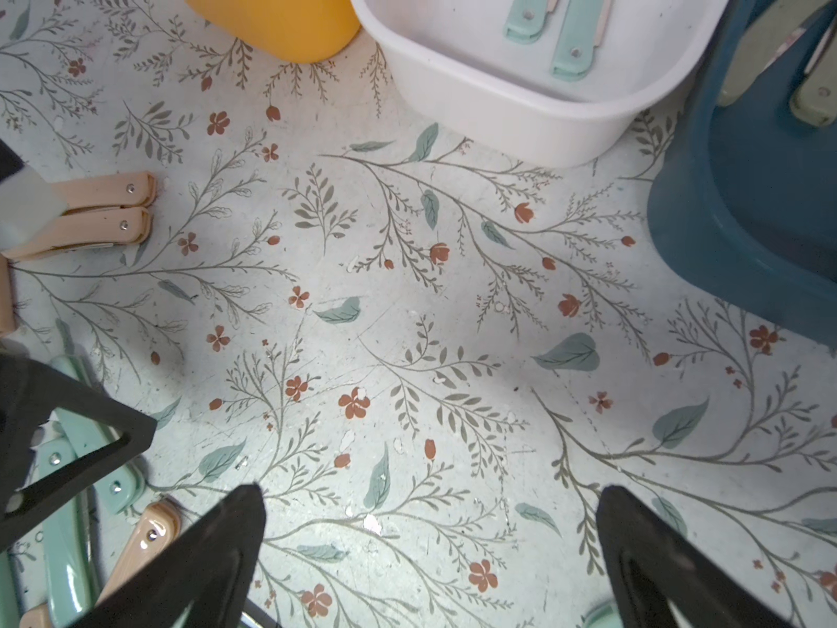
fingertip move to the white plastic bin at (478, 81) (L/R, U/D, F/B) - 19 mm to the right, 101 mm up, 109 mm forward
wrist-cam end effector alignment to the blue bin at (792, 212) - 191 mm to the right, 47 mm up
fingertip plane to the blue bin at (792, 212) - 127 mm
